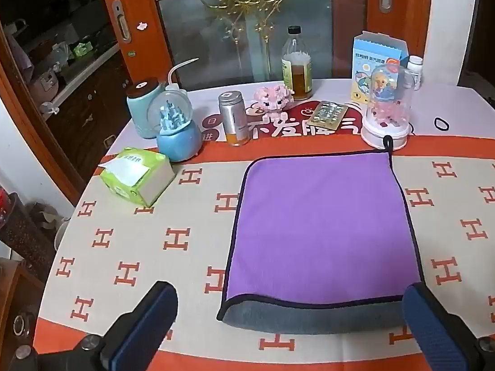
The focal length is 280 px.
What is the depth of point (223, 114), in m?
0.532
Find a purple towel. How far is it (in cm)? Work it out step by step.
Pixel: (322, 224)
Edge pixels: (229, 249), (415, 239)
Apparent span = √((415 - 229)² + (249 - 239)²) = 186 px
True span ≈ 29.5 cm
Depth = focal length · true span / apparent span = 280 · 29.5 / 186 = 44.4 cm
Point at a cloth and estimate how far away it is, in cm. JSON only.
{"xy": [491, 227], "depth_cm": 41.0}
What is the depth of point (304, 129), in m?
0.607
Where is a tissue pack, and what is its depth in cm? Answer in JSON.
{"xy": [138, 175], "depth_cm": 46.1}
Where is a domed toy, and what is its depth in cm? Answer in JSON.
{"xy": [387, 109], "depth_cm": 49.5}
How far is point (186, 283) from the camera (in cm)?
39.3
